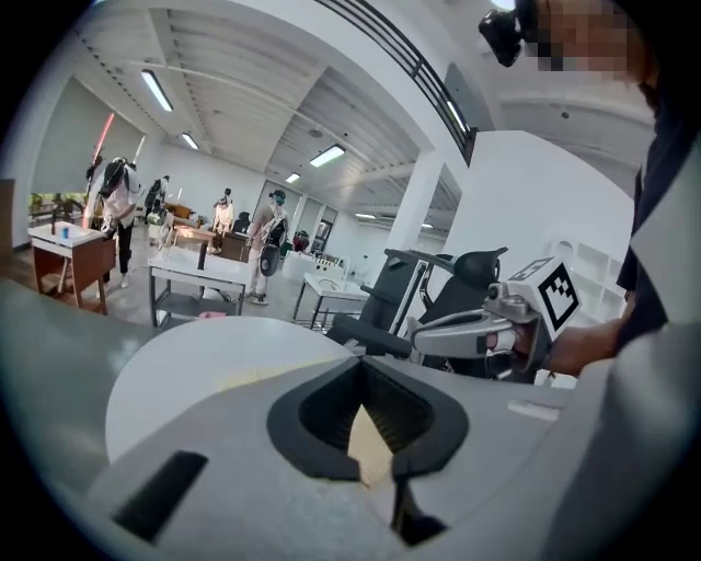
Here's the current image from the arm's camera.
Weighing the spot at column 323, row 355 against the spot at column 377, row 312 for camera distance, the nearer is the spot at column 323, row 355.
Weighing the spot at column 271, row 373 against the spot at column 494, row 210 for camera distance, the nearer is the spot at column 271, row 373.
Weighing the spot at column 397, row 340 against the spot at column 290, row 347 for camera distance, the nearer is the spot at column 290, row 347.
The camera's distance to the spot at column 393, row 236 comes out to 71.5 in.
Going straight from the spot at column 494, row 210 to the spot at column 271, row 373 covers 105.9 in.
